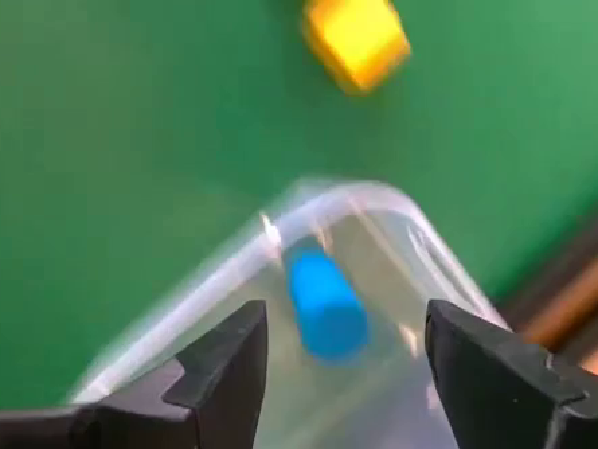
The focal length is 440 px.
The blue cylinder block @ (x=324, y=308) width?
2.8 centimetres or so.

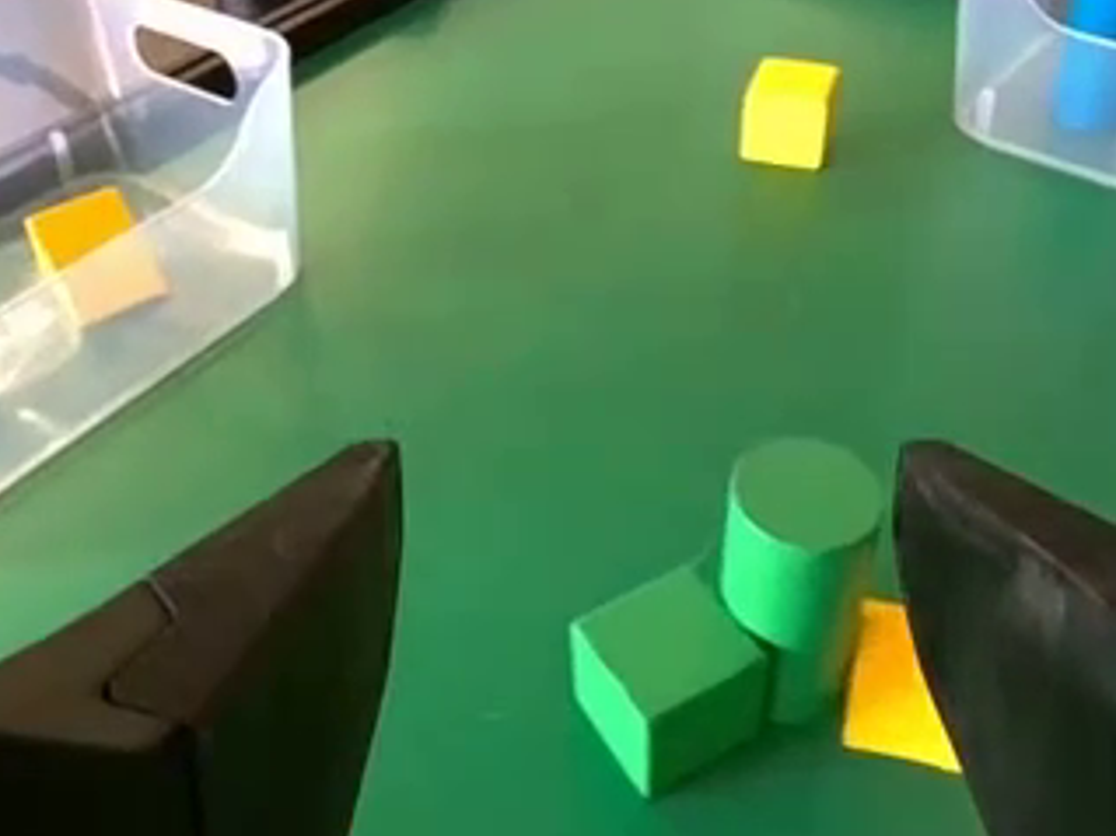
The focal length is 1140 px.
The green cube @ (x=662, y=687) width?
3.8 centimetres or so.

